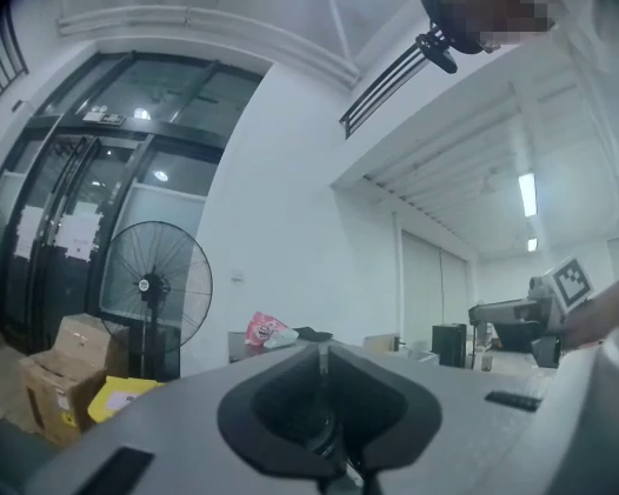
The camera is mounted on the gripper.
What is the depth value of pixel column 427, row 248, in feet? No need to be exact. Answer: roughly 10 feet
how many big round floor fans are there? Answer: one
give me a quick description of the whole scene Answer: It's an indoor room with white walls, seen through a wide-angle camera with a dark gripper at the bottom centre. Tall dark-framed glass doors are on the left with a large fan and a cardboard box near them. On the right the room runs back under a lower ceiling with strip lights, and there's some equipment with a black and white square marker.
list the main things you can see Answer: gripper, table, pink packet, fan, cardboard box, glass doors, ceiling lights
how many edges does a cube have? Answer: 12
Depth of pixel column 250, row 279 from the viewer, in feet? No need to be exact. Answer: roughly 5 feet
Is the distance from the camera to the machine seen at column 255, row 348 smaller than the distance from the camera to pixel column 387, row 298? Return a boolean. Answer: true
Can you tell how far pixel column 425, row 231 is from the camera, in feet? No need to be exact. Answer: roughly 9 feet
